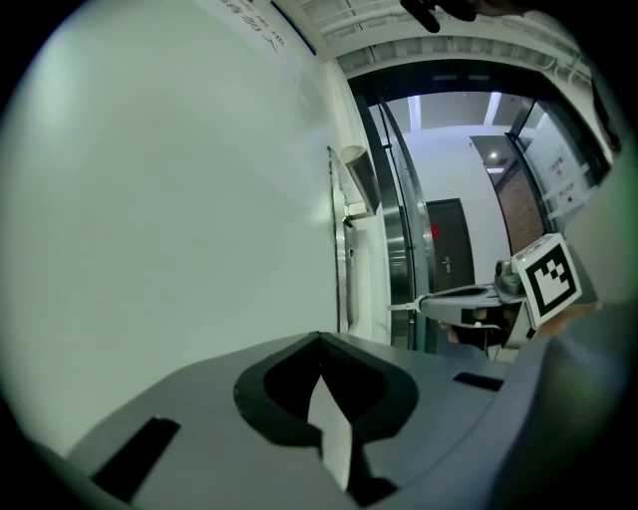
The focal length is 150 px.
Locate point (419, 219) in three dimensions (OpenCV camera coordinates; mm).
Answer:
(413, -148, 530)

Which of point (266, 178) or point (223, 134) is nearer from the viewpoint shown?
point (223, 134)

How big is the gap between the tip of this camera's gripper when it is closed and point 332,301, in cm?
8.3

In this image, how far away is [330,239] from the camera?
204 mm

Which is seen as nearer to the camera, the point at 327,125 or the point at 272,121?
the point at 272,121

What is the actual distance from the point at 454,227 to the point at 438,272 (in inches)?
36.93

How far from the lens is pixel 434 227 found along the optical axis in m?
2.467

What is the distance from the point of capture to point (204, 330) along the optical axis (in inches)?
2.49

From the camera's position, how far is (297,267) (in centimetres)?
13.9

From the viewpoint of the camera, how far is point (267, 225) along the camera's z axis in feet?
0.367

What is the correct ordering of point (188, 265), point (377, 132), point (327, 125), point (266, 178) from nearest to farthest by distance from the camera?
point (188, 265), point (266, 178), point (327, 125), point (377, 132)

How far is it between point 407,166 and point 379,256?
0.551m

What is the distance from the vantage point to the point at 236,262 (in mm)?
87

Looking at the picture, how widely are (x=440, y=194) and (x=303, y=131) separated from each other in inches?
140.90

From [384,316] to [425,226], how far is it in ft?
1.401

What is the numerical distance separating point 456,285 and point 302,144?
3.325m

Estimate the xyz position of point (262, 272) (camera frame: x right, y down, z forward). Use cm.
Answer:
(-3.9, 1.2, 10.4)

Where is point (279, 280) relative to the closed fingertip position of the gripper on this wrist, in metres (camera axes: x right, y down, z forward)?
(-0.038, -0.034, 0.007)

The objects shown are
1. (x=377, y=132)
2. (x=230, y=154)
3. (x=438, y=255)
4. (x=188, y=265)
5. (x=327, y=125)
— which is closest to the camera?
(x=188, y=265)

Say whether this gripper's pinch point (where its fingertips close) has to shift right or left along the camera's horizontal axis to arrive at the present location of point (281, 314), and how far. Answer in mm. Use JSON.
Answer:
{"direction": "left", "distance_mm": 36}

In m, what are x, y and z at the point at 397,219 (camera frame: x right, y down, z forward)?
(0.303, -0.138, 0.518)

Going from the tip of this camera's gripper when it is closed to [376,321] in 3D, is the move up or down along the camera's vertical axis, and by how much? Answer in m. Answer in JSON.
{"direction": "down", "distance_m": 0.075}

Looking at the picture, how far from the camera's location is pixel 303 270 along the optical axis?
14.7 cm

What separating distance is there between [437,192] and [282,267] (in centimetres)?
367.9

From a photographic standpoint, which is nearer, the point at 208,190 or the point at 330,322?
the point at 208,190

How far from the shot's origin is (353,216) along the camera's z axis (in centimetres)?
23.5

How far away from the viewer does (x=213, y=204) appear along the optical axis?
0.247 feet
